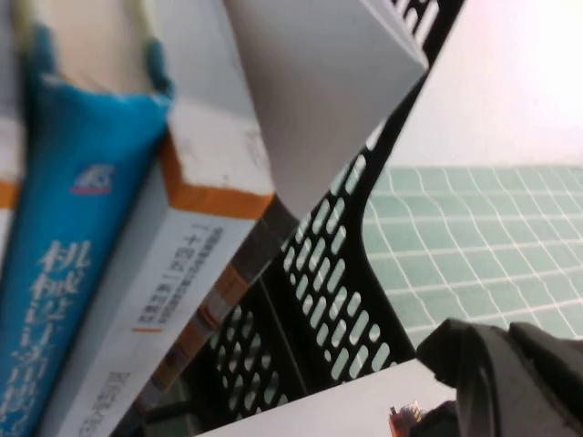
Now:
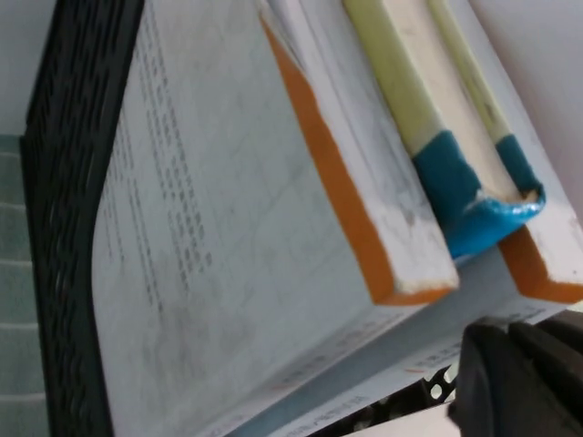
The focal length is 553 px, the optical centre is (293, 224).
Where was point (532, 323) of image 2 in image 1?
[229, 252]
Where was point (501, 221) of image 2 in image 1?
[97, 113]
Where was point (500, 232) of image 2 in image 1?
[115, 131]
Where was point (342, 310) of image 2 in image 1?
out of view
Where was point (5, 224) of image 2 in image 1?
out of view
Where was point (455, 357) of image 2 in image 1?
[181, 308]
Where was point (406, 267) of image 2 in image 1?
out of view
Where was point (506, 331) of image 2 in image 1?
on the gripper
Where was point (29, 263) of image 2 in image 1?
out of view
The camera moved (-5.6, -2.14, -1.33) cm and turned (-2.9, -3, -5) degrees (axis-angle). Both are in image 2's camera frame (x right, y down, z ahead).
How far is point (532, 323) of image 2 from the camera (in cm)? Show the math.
Match in image 1: (229, 252)
Lens distortion: small
Without the rotation = (229, 252) rotated by (2.9, 3, 5) degrees = (257, 220)
Shift in x = 257 - 532 = -275 px
Pixels from centre = 257 - 293 = -36 px
Depth = (focal length * move right - pixels from centre * move ahead) / shift = (553 * (-5.6) - (-36) * (-1.33)) / (-275) = (-3096.8 - 47.88) / (-275) = -3144.68 / (-275) = 11.4 cm
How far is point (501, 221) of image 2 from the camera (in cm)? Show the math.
Match in image 1: (97, 113)
Lens distortion: small
Without the rotation = (97, 113) rotated by (2.9, 3, 5) degrees = (138, 70)
Shift in x = 138 - 501 = -363 px
Pixels from centre = 138 - 293 = -155 px
Depth = (focal length * move right - pixels from centre * move ahead) / shift = (553 * (-5.6) - (-155) * (-1.33)) / (-363) = (-3096.8 - 206.15) / (-363) = -3302.95 / (-363) = 9.1 cm
